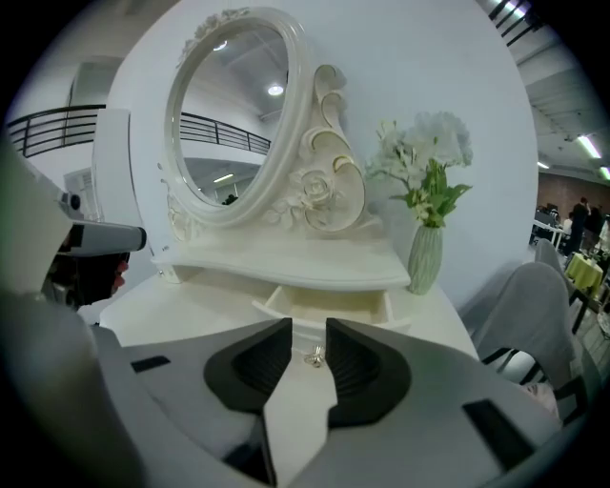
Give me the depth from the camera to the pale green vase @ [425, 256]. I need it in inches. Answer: About 8 in.
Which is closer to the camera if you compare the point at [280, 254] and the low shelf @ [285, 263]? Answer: The low shelf @ [285, 263].
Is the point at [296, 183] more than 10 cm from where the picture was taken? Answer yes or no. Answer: Yes.
